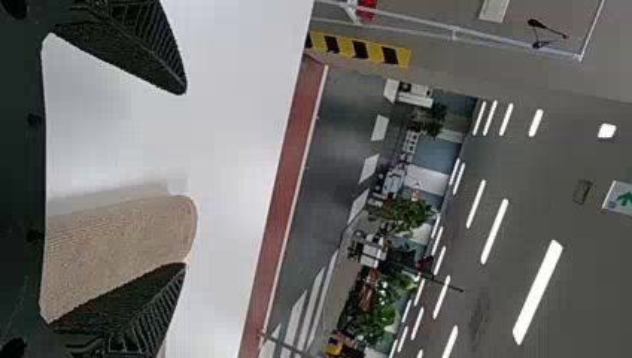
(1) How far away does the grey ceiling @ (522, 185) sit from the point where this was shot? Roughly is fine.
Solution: It's 521 centimetres away.
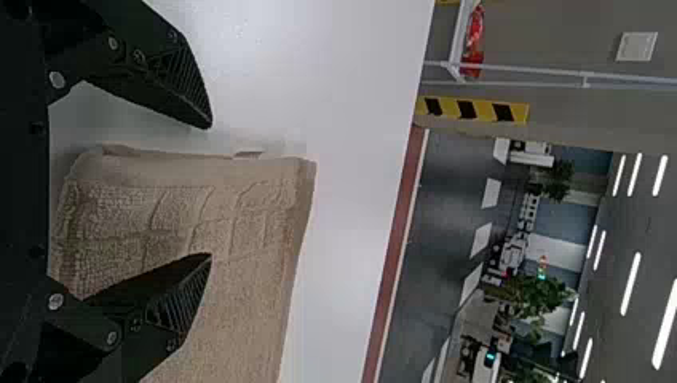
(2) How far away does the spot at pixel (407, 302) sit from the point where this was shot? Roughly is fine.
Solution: It's 359 centimetres away.
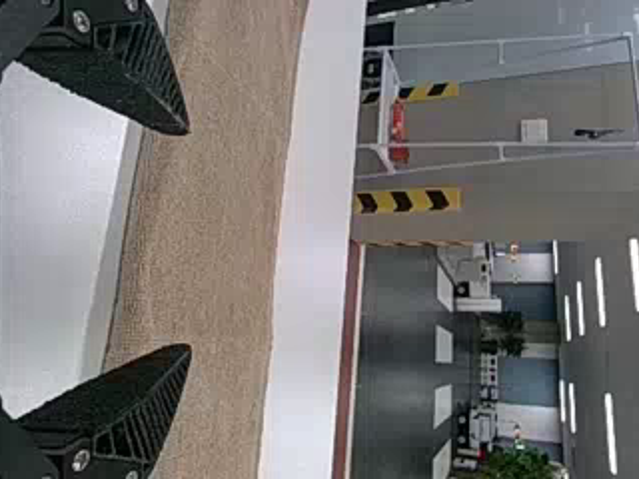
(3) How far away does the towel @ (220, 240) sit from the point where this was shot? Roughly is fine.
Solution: It's 33 centimetres away.
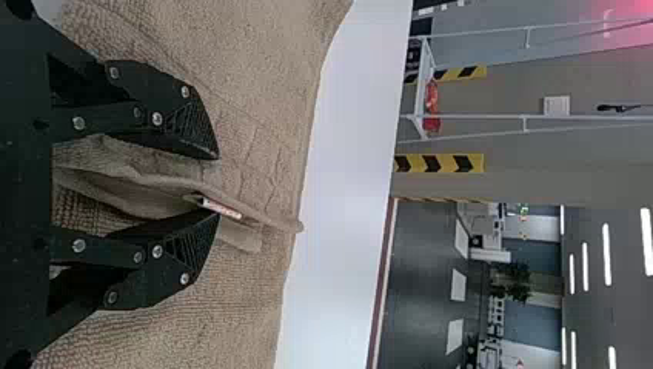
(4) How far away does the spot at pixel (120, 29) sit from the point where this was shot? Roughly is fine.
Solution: It's 15 centimetres away.
